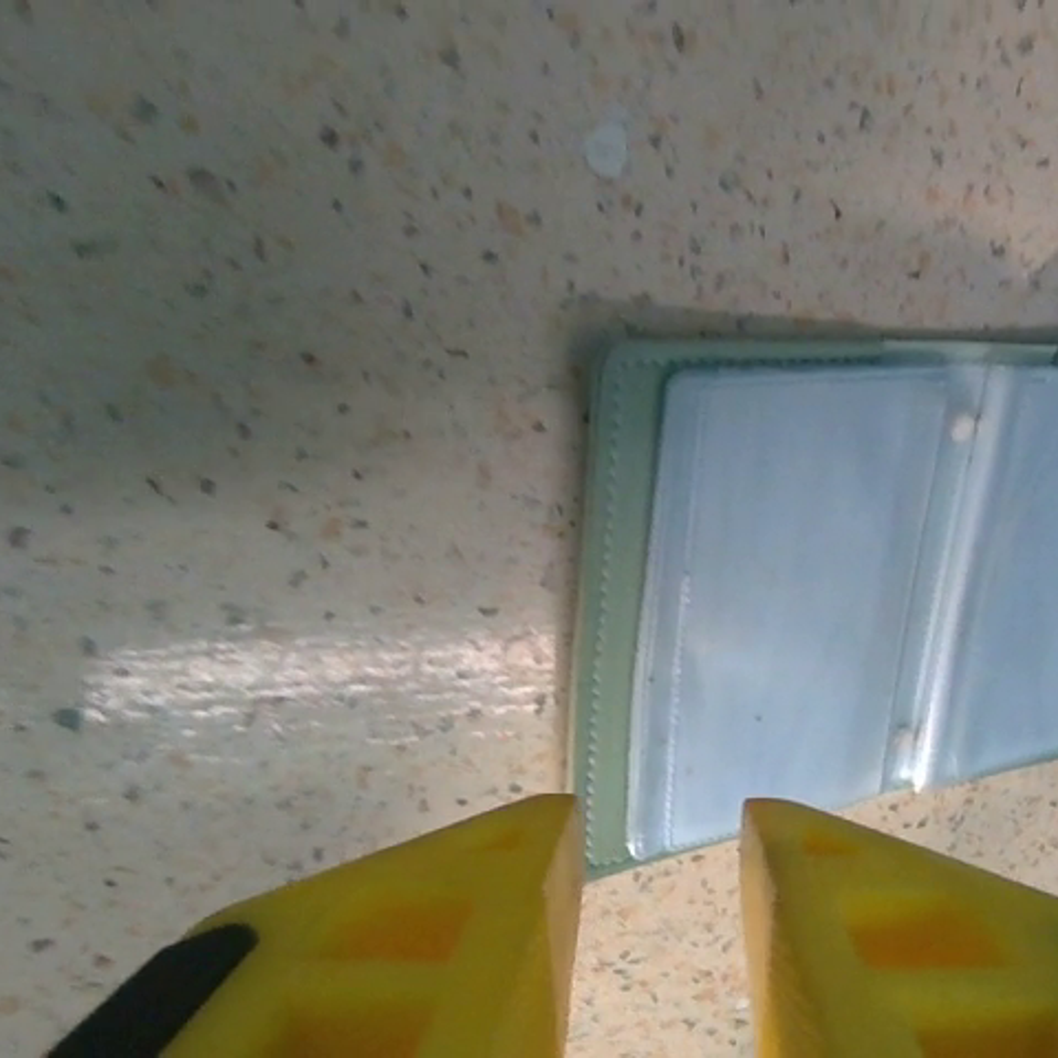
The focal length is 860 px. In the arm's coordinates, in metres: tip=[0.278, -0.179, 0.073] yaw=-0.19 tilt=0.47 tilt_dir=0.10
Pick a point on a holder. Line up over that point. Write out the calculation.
Holder: pixel (891, 596)
Spot straight below the gripper: (499, 613)
Error right in the image ≈ 0.080 m
Error up in the image ≈ -0.009 m
Image right, in the arm's axes = (cos(yaw), sin(yaw)) = (cos(-0.19), sin(-0.19)) = (0.982, -0.189)
Image up, in the arm's axes = (-sin(yaw), cos(yaw)) = (0.189, 0.982)
Move = error right × image right + error up × image up = 0.080 × (0.982, -0.189) + (-0.009) × (0.189, 0.982) = (0.077, -0.024) m
Target = tip + move = (0.278, -0.179) + (0.077, -0.024) = (0.355, -0.203) m
Distance to move = √(0.077² + (-0.024)²) = 0.081 m
Lined up already (within 0.02 m)? 0.081 ≥ 0.02, so no
